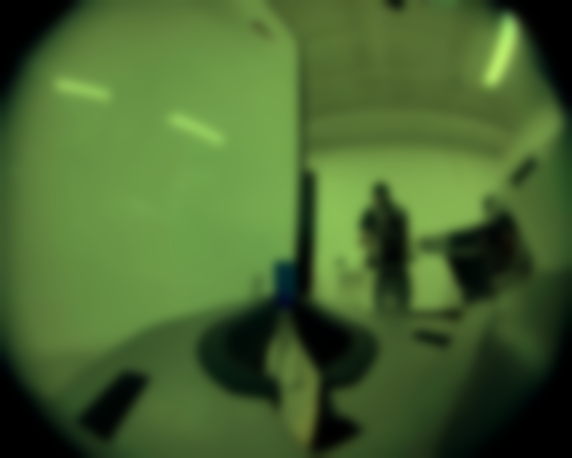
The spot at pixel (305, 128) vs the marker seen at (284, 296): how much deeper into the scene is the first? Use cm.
11.0 centimetres
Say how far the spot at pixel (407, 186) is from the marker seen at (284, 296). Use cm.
261.0 centimetres
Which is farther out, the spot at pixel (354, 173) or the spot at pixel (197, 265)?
the spot at pixel (354, 173)
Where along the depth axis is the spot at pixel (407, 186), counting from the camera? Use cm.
167.8 centimetres
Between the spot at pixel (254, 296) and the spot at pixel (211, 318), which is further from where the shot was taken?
the spot at pixel (254, 296)
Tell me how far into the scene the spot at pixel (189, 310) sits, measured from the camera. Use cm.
7.0 centimetres
